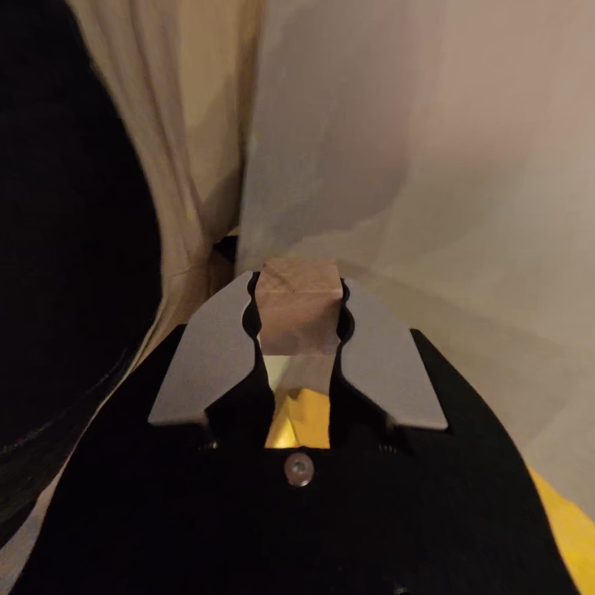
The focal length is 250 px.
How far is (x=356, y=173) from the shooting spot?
0.592 feet

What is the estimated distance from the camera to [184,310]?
0.259m

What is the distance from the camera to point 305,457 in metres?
0.052

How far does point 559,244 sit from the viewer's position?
0.203 meters

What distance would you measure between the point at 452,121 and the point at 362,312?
0.542 ft

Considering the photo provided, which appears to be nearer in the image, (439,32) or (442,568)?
(442,568)

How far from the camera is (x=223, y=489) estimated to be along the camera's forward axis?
46 millimetres

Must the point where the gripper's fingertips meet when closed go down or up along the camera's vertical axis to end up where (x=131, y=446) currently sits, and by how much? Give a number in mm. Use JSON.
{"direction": "down", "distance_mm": 43}

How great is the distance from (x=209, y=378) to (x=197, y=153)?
18.3 cm

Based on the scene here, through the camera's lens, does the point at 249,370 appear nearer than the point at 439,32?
Yes

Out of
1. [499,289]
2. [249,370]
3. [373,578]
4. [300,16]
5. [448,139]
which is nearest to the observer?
[373,578]

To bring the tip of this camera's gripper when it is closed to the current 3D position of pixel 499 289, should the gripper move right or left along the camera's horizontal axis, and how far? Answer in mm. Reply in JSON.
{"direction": "right", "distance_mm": 174}

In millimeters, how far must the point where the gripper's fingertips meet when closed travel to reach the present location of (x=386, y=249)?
96

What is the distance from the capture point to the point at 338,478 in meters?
0.048

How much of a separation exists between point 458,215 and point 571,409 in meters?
0.259

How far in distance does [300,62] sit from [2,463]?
272mm

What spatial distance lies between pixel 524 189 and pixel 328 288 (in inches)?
7.50

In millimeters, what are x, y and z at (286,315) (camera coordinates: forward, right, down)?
(117, -5, 9)

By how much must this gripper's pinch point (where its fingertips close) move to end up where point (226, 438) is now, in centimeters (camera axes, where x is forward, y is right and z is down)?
(-8.7, -1.7, 4.2)

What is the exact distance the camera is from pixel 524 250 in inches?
8.06

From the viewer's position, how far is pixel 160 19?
155 mm

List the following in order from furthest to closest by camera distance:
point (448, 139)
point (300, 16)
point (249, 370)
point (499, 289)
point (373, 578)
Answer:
point (499, 289), point (448, 139), point (300, 16), point (249, 370), point (373, 578)

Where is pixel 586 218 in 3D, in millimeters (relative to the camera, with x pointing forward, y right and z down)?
(197, 228, -63)

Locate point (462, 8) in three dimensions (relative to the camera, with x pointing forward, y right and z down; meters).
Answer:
(0.149, 0.099, -0.173)

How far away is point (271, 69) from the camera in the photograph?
157mm

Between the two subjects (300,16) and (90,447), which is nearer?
(90,447)

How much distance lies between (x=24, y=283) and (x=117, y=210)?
0.064 metres
